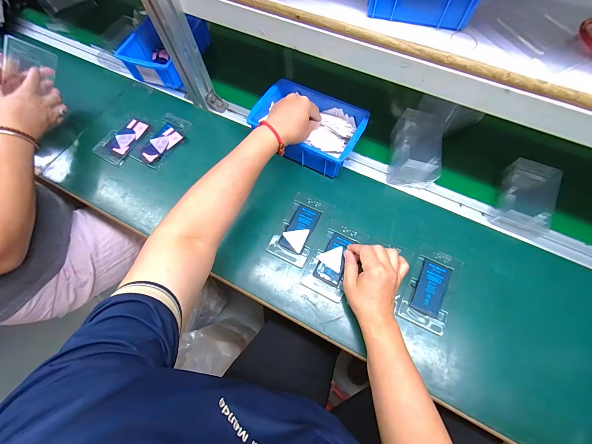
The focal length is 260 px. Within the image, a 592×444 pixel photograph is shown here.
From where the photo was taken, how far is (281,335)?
1.666 ft

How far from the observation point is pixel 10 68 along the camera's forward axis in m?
0.508

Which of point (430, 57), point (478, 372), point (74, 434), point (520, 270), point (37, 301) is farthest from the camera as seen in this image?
point (37, 301)

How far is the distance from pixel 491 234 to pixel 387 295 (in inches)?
9.79

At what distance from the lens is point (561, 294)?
425 mm

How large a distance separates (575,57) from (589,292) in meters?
0.362

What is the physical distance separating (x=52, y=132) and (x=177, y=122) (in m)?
0.310

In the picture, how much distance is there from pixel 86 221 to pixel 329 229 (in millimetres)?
588

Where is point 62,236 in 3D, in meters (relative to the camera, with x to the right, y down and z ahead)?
(-0.541, 0.033, 0.608)

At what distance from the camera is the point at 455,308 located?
0.415m

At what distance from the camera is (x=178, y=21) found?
44.1 cm

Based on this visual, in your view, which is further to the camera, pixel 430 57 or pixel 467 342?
pixel 467 342

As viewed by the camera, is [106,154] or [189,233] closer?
[189,233]

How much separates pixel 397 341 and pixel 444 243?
0.195 meters

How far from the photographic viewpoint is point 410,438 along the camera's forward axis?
12.88 inches

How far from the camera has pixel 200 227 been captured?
1.168ft

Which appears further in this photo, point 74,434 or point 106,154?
point 106,154

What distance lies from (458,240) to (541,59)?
0.267 meters

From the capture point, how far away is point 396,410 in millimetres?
338

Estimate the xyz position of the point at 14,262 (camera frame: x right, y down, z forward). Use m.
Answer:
(-0.488, 0.070, 0.455)

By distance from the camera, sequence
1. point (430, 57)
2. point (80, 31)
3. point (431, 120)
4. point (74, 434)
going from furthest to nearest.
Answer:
point (80, 31), point (431, 120), point (430, 57), point (74, 434)

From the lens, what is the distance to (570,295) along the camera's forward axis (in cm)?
42.3

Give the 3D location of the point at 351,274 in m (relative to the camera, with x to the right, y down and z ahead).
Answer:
(0.085, 0.079, 0.399)
